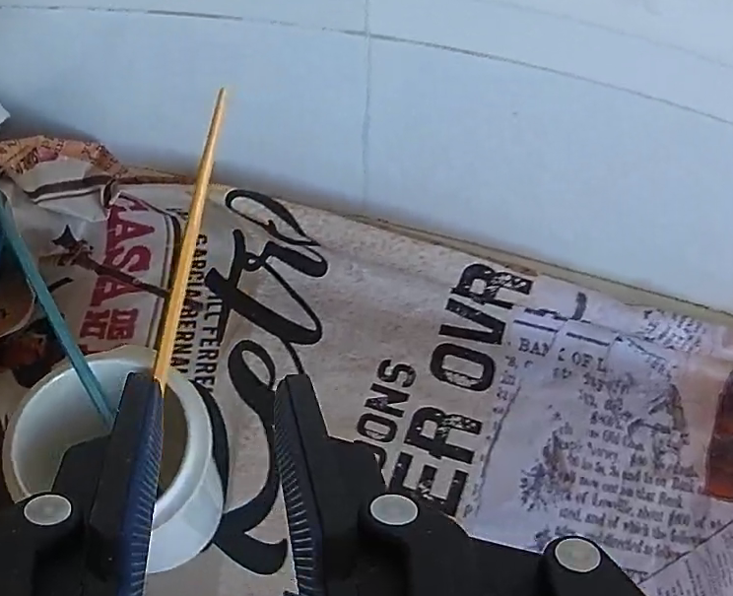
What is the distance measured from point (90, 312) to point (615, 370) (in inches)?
13.84

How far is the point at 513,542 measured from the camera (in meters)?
0.310

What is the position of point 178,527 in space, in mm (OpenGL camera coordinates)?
(-79, -105, -251)

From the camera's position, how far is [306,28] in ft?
0.937

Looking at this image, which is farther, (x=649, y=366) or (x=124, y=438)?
(x=649, y=366)

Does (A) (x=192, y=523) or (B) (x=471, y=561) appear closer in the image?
(B) (x=471, y=561)

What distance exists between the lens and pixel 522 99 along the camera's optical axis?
0.287m

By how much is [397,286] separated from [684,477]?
0.747 feet

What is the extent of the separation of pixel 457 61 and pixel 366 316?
17.3cm

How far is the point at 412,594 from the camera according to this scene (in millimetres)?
69

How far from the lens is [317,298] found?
15.64 inches

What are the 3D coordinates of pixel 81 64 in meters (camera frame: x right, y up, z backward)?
(-0.178, 0.151, -0.338)

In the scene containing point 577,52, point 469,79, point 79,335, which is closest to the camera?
point 577,52

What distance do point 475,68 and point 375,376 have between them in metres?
0.185

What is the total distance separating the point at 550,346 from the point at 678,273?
0.316 feet

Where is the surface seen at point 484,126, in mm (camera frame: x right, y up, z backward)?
(64, 87, -306)

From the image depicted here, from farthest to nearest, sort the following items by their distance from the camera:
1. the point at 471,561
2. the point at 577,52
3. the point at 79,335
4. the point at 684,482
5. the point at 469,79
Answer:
the point at 79,335 > the point at 684,482 > the point at 469,79 > the point at 577,52 > the point at 471,561

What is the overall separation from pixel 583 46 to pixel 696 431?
0.249 meters

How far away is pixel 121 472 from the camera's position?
8.4 cm

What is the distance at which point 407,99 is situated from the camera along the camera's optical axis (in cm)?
30.6

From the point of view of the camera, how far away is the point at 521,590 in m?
0.075

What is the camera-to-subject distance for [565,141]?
0.978 ft
